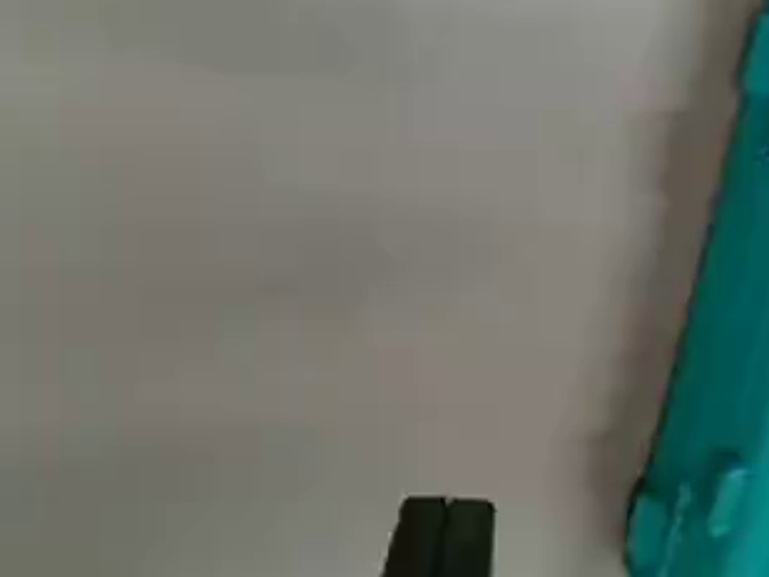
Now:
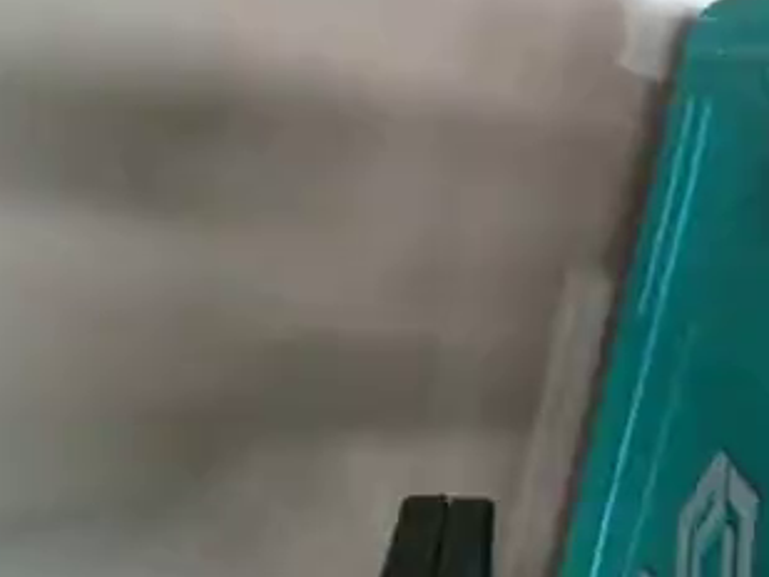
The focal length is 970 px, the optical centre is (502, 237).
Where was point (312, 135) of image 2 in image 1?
[452, 21]
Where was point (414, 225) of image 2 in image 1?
[524, 85]
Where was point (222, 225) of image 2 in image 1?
[393, 84]
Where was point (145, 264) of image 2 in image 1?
[344, 111]
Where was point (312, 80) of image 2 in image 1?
out of view
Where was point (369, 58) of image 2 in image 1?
out of view
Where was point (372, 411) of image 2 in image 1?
[496, 220]
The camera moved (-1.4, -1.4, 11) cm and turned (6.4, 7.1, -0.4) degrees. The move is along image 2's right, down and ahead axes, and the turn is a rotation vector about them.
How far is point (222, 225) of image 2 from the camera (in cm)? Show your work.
Same point in image 1: (393, 84)
Lens distortion: small
Corrected for the turn = (393, 84) rotated by (-6.4, -7.1, 0.4) degrees = (271, 190)
Shift in x = 271 − 222 = 49 px
Pixels from centre = 271 − 502 = -231 px
Depth = (focal length × move right − pixels from centre × move ahead) / shift = (970 × (-1.4) − (-231) × 11) / 49 = (-1358 − (-2541)) / 49 = 1183 / 49 = 24.1 cm
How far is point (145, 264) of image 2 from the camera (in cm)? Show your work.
Same point in image 1: (344, 111)
Lens distortion: small
Corrected for the turn = (344, 111) rotated by (-6.4, -7.1, 0.4) degrees = (220, 217)
Shift in x = 220 − 145 = 75 px
Pixels from centre = 220 − 502 = -282 px
Depth = (focal length × move right − pixels from centre × move ahead) / shift = (970 × (-1.4) − (-282) × 11) / 75 = (-1358 − (-3102)) / 75 = 1744 / 75 = 23.3 cm
